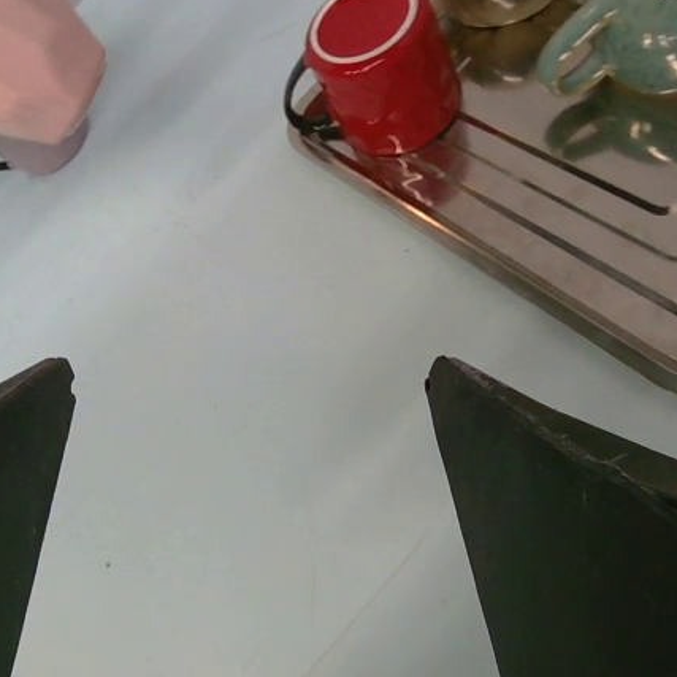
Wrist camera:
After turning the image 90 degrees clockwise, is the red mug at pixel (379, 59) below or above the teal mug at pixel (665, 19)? Above.
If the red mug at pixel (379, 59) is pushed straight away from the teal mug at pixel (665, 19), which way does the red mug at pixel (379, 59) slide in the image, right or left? Left.
